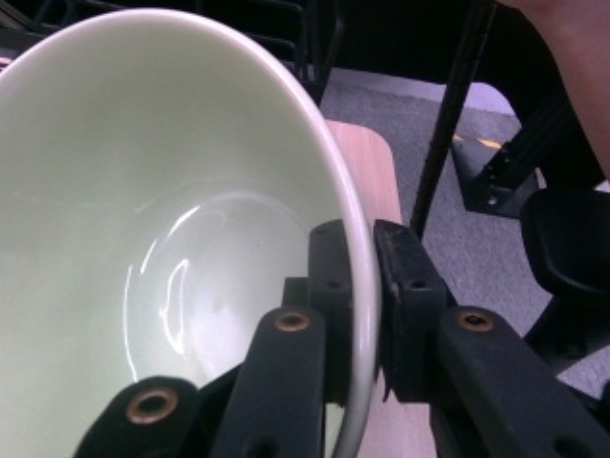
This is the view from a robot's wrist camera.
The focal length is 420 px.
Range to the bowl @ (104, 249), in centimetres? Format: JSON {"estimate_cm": 17.2}
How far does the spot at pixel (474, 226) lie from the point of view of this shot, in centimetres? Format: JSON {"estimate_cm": 118.9}
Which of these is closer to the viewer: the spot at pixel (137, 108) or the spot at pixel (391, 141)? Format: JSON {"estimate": "spot at pixel (137, 108)"}
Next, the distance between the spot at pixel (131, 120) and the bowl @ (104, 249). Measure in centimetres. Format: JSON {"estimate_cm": 5.4}
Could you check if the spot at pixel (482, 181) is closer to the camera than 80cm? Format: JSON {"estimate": false}
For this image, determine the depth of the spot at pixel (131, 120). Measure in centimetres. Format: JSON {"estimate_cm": 15.4}
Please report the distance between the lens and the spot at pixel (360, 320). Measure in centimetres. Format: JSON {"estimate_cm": 7.3}
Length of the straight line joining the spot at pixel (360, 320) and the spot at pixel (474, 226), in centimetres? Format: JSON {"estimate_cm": 121.5}
